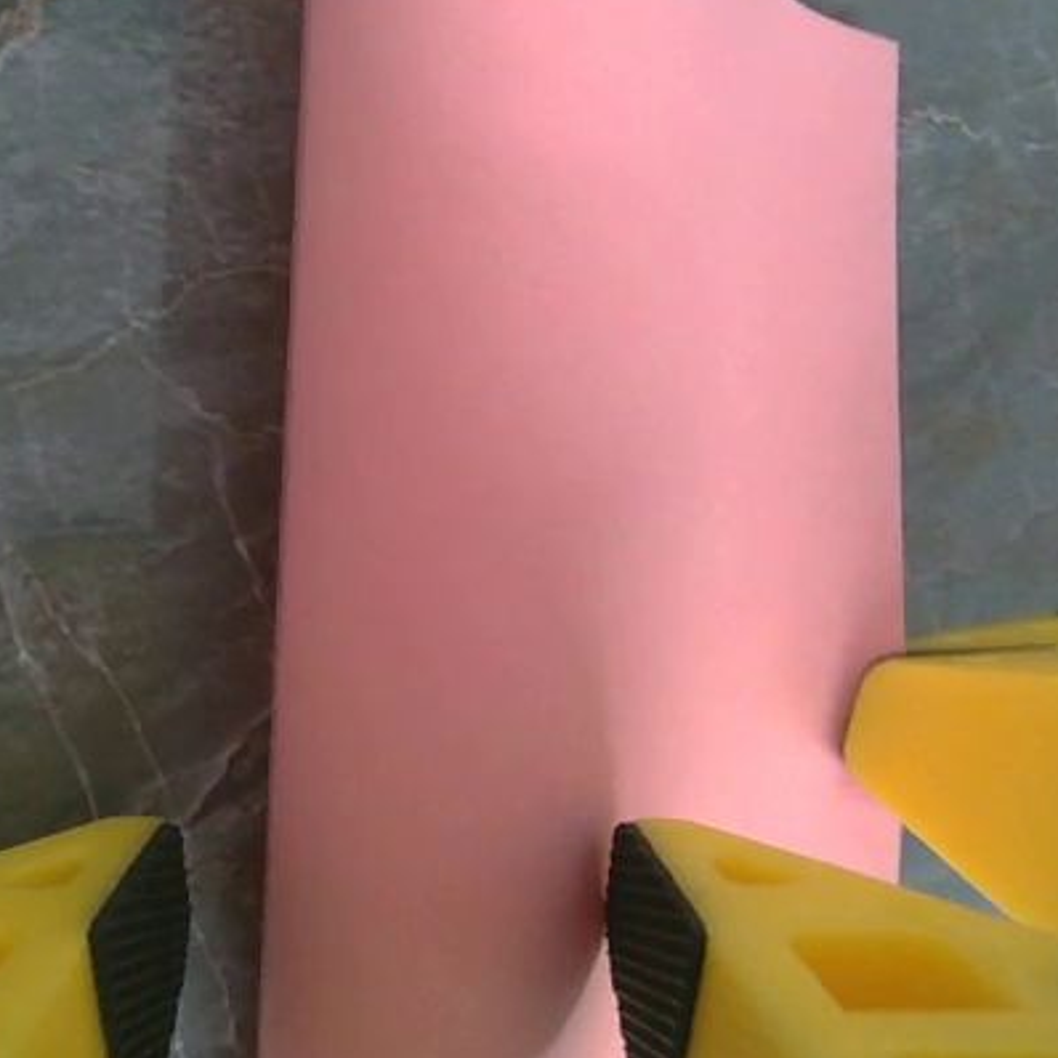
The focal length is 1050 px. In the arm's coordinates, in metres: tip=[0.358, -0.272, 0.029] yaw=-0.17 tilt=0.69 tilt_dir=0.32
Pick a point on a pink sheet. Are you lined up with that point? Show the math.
Pink sheet: at (594, 570)
Spot straight below the gripper: (392, 862)
Offset right in the picture: about 0.025 m
Offset up in the picture: about 0.024 m
Picture right, in the arm's axes = (cos(yaw), sin(yaw)) = (cos(-0.17), sin(-0.17)) = (0.986, -0.169)
Picture up, in the arm's axes = (-sin(yaw), cos(yaw)) = (0.169, 0.986)
Move = offset right * picture right + offset up * picture up = 0.025 * (0.986, -0.169) + 0.024 * (0.169, 0.986) = (0.029, 0.019) m
Goal = tip + move = (0.358, -0.272) + (0.029, 0.019) = (0.387, -0.253) m
Length of the move = sqrt(0.029^2 + 0.019^2) = 0.035 m
Lined up (within 0.02 m)? 0.035 >= 0.02, so no
